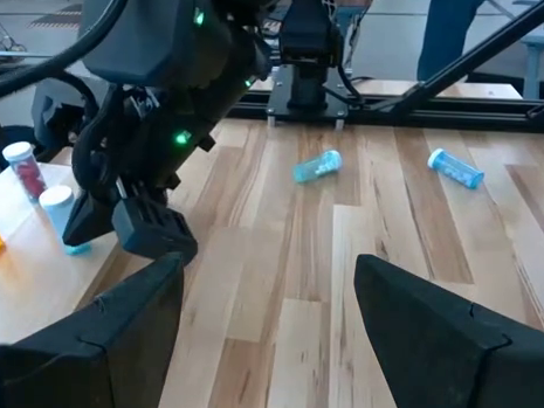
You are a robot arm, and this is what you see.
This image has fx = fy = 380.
The distance between the lens and the teal bottle located at <59, 213> is 310 mm.
The spot at <314, 319> appears at a camera distance of 334 mm.
Comparing the spot at <494, 42> with the spot at <266, 214>, the object at greater depth is the spot at <494, 42>.
The range from the camera to the spot at <447, 246> is 405 mm.
The z-distance from the camera to the spot at <394, 125> is 605 mm.
Measured from the camera, the spot at <273, 268> is 379 mm away.
The range from the camera to the spot at <233, 233> is 418 mm.
